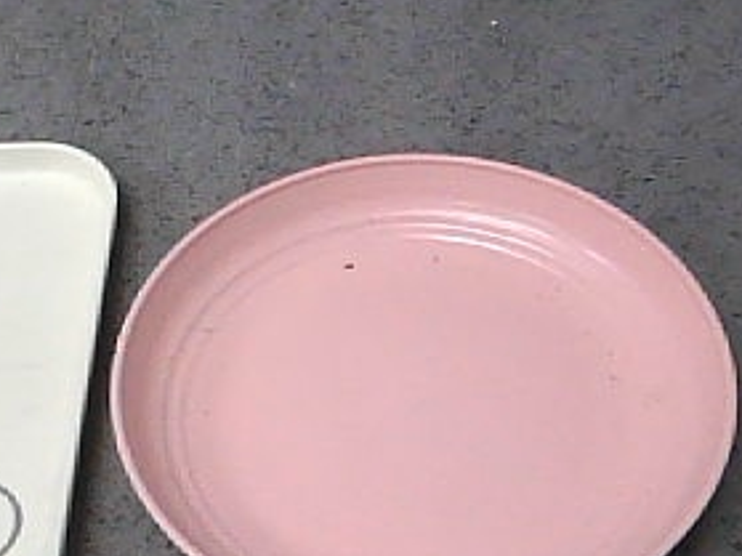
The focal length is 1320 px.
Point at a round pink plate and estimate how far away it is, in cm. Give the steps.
Position in the image: (424, 387)
Endpoints: (113, 399), (735, 399)
Span in the image = 735 - 113 = 622 px
Physical span ≈ 19.8 cm
Depth = focal length × physical span / span in the image = 1320 × 19.8 / 622 = 42.0 cm
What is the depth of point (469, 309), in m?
0.47
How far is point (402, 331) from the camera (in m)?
0.47
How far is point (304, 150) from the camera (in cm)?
54.4
